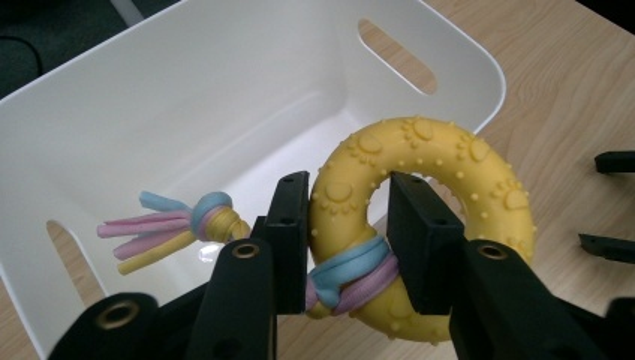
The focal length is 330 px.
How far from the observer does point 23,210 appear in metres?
0.18

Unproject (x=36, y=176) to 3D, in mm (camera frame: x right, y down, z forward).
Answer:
(-176, -3, 201)

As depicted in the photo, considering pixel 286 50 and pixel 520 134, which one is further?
pixel 520 134

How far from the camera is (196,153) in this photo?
300 mm

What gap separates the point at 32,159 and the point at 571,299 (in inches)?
16.22

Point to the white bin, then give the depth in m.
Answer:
(150, 96), 0.232 m

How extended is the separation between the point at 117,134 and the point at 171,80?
0.181ft

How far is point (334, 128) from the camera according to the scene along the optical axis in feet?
1.09

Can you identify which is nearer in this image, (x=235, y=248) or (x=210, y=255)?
(x=235, y=248)

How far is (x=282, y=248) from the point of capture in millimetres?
75

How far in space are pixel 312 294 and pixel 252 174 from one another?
235mm

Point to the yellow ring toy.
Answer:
(482, 186)

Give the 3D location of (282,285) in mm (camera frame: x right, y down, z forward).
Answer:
(-8, 25, 77)

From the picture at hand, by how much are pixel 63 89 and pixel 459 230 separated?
227mm

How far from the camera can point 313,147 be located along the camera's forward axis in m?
0.32

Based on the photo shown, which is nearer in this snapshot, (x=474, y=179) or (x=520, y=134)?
(x=474, y=179)

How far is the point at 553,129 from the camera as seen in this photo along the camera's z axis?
0.34m

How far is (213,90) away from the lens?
26.6 centimetres

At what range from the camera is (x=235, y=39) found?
0.815 feet
